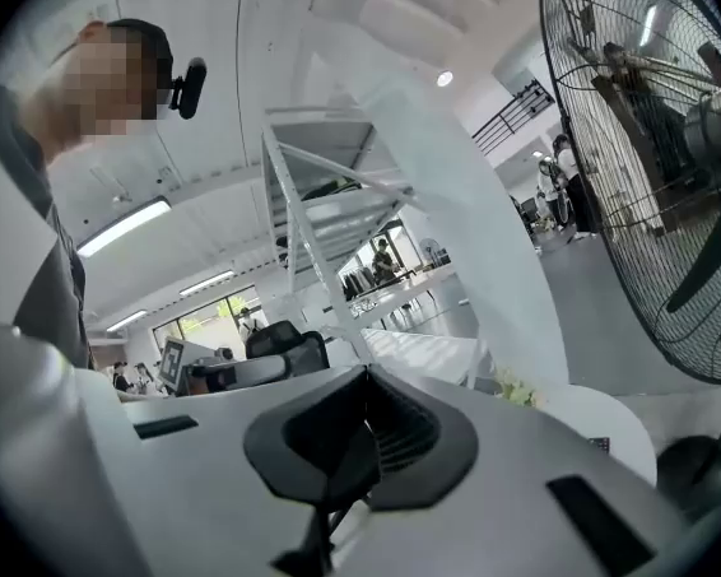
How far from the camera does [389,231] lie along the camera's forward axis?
211.29 inches

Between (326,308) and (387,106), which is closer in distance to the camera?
(387,106)

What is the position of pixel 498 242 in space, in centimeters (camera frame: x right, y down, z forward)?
(42.4, -13.5, 49.7)

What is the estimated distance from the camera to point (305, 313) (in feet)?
15.272

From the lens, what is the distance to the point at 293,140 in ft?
2.365

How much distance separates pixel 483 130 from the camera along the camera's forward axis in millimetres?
3381

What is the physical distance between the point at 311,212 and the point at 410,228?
5.344m

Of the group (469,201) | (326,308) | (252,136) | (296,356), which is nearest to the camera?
(469,201)

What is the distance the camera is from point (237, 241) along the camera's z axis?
311.2 centimetres

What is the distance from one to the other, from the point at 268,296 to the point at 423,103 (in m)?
4.783

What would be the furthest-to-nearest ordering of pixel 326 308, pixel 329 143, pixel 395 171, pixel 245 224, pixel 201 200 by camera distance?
pixel 326 308 > pixel 395 171 > pixel 245 224 > pixel 201 200 > pixel 329 143

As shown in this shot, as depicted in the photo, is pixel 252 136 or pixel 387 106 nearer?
pixel 387 106

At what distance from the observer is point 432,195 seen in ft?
2.000

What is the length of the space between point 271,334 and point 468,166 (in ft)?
4.060

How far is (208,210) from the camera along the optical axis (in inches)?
79.40

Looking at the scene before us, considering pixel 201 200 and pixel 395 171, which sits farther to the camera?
pixel 395 171

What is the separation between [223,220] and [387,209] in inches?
101.87

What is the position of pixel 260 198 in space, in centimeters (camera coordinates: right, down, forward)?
(-140.8, -122.8, 235.6)

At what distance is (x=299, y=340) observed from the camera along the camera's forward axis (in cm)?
109.5

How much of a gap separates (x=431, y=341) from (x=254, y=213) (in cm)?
293.5

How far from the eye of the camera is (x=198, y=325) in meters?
3.951

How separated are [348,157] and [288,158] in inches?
14.92

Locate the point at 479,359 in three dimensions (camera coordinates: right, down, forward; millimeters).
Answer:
(482, 302, 692)
